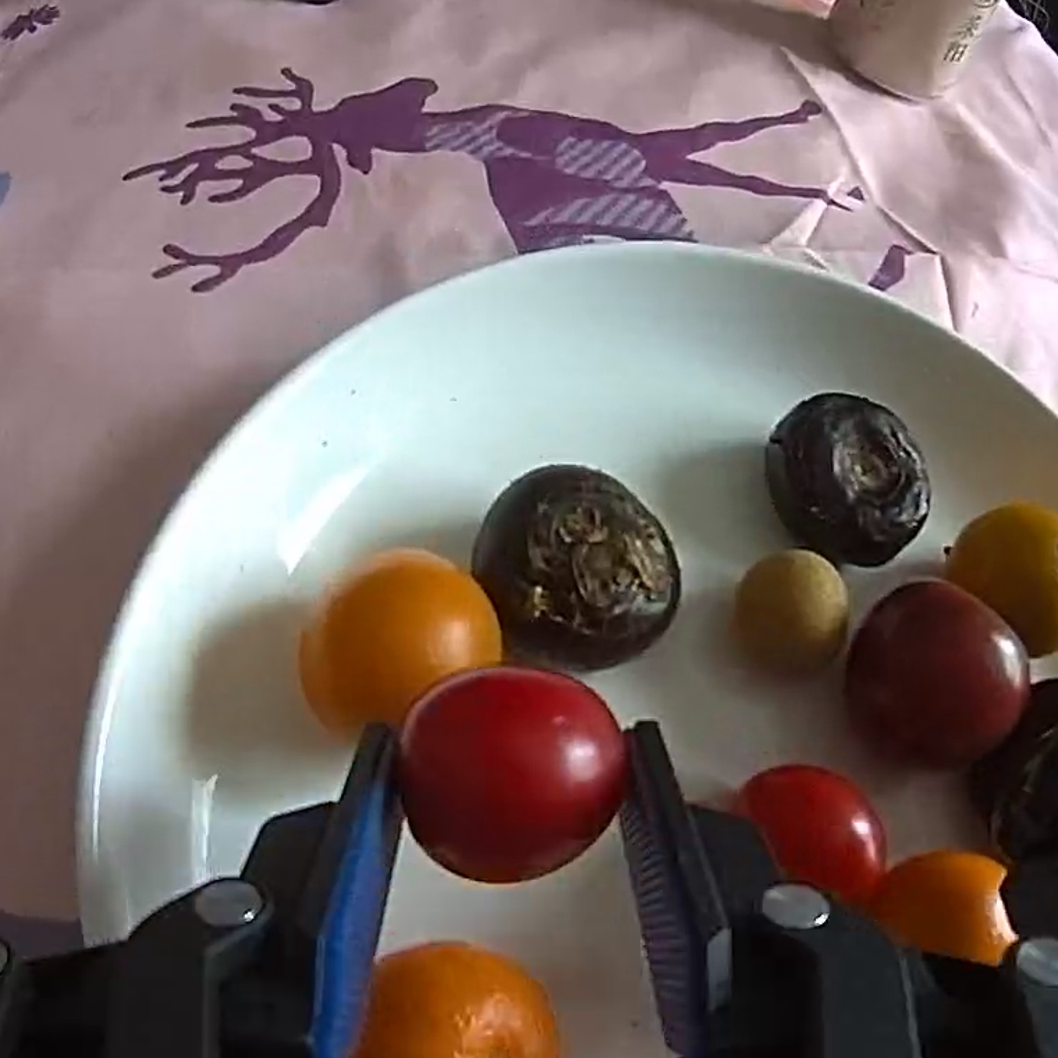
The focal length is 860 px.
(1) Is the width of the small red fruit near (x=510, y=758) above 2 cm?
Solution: yes
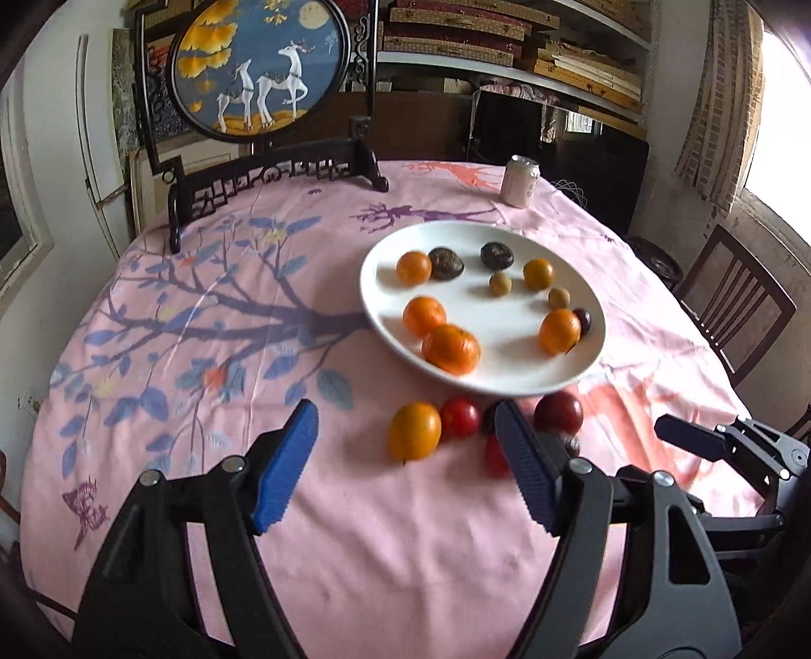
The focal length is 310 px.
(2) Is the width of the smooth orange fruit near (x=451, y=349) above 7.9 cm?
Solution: no
